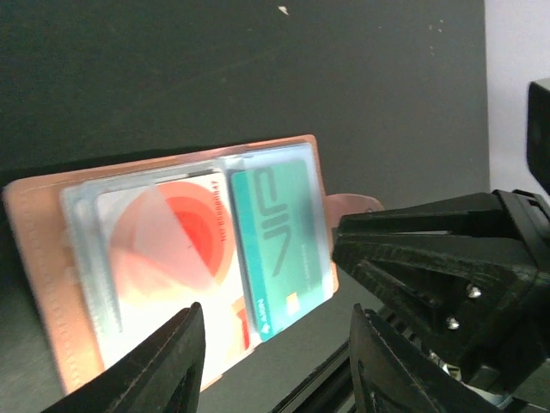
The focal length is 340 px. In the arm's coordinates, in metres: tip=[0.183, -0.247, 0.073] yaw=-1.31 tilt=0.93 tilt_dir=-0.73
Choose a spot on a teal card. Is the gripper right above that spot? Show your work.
Teal card: at (271, 195)
Spot straight below the gripper: (172, 293)
Offset right in the image: about 0.055 m
Offset up in the image: about 0.040 m
Image right, in the arm's axes = (cos(yaw), sin(yaw)) = (cos(-1.31), sin(-1.31)) = (0.258, -0.966)
Image up, in the arm's axes = (-sin(yaw), cos(yaw)) = (0.966, 0.258)
Move = offset right * image right + offset up * image up = 0.055 * (0.258, -0.966) + 0.040 * (0.966, 0.258) = (0.053, -0.043) m
Goal = tip + move = (0.183, -0.247) + (0.053, -0.043) = (0.236, -0.290) m
Distance to move = sqrt(0.053^2 + (-0.043)^2) = 0.068 m
Lined up (within 0.02 m)? 0.068 >= 0.02, so no
